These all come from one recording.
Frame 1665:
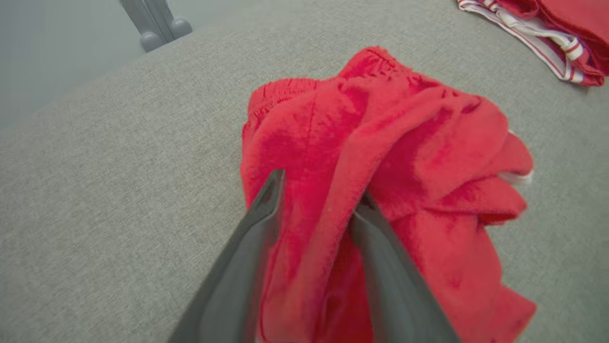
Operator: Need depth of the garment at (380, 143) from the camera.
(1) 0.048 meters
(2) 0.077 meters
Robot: 2
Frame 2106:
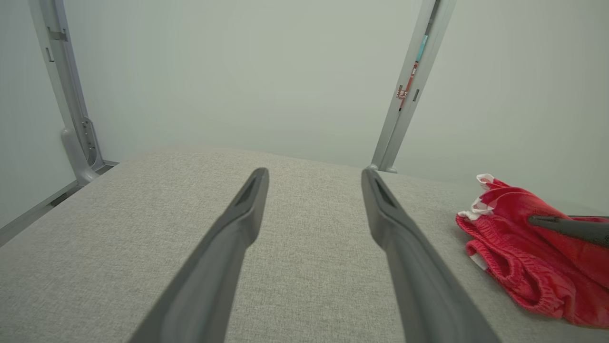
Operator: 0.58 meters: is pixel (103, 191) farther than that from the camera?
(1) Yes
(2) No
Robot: 2
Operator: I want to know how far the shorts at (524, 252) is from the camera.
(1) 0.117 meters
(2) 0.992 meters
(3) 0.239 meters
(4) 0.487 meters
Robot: 3
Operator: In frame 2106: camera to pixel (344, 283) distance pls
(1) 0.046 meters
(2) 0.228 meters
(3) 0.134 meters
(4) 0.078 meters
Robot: 2
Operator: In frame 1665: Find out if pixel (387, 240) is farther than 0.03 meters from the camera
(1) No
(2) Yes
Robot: 2
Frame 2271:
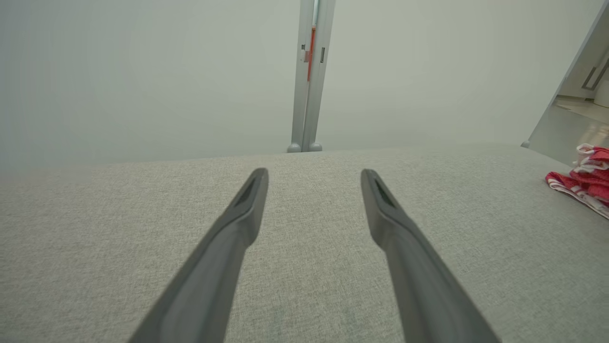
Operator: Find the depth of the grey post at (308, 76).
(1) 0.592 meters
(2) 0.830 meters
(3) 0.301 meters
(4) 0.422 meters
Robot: 1
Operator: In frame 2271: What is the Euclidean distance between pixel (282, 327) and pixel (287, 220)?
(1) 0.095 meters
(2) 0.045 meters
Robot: 1
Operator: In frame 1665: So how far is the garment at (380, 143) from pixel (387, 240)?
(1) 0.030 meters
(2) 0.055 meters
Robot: 1
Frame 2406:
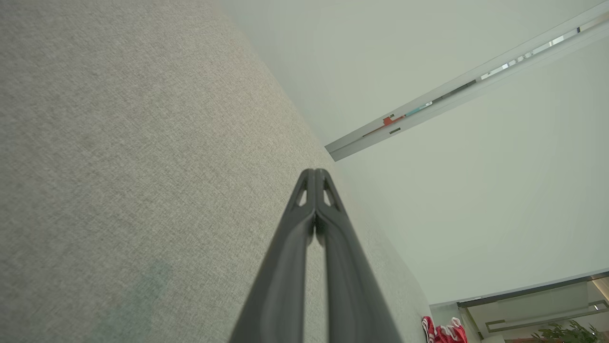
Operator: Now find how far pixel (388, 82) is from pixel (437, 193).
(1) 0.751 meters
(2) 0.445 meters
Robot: 2
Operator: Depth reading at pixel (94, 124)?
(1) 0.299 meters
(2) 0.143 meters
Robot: 2
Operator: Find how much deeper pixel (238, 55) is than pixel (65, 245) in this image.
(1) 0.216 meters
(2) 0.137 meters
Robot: 1
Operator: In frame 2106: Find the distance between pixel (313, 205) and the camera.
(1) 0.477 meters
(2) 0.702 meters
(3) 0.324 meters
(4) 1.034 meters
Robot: 3
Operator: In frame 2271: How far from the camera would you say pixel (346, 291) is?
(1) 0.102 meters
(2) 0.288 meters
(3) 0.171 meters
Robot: 3
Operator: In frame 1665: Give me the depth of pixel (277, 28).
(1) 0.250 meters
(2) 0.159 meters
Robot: 1
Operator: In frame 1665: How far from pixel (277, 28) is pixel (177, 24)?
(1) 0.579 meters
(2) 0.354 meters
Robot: 2
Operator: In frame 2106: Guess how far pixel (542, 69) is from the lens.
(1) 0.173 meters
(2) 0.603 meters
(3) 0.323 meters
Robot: 2
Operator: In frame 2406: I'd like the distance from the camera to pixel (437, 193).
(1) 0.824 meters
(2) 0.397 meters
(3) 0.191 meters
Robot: 1
